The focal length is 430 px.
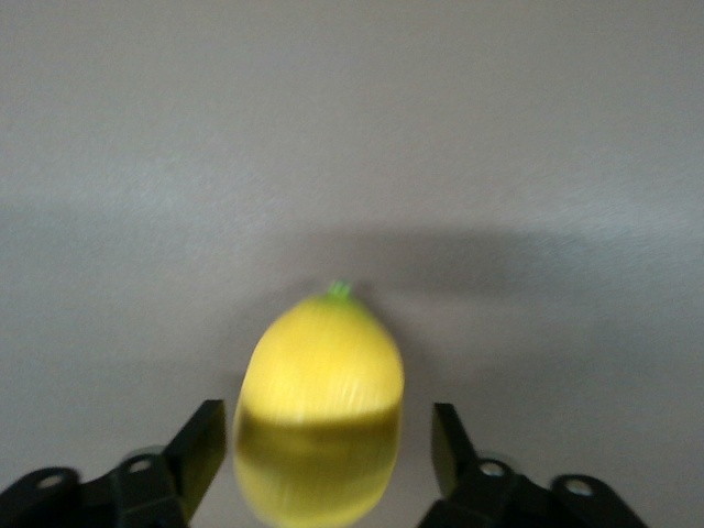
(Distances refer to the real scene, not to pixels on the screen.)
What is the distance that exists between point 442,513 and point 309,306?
0.10 metres

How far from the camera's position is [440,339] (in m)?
0.20

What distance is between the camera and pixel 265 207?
19.3 cm

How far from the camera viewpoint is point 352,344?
15.4 centimetres

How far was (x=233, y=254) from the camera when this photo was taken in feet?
0.64

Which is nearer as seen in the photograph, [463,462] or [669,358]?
[463,462]

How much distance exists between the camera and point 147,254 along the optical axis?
0.637ft

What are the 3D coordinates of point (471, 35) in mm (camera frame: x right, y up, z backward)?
(52, 104, -189)

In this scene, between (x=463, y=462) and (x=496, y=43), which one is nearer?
(x=463, y=462)

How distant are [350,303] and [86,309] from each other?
124 mm

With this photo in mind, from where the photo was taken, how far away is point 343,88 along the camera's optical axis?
0.19 meters

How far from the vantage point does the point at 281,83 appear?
18.9cm

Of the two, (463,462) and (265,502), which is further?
(265,502)

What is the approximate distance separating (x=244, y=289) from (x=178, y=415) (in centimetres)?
6.8

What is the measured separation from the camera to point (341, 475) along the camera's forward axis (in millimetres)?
148

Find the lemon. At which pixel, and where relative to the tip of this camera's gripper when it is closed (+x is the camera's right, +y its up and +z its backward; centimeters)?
(320, 410), offset (-0.2, 1.4, 1.9)

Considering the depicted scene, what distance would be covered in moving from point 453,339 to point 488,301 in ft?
0.08

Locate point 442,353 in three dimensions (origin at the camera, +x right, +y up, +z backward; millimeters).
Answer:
(41, -40, -199)
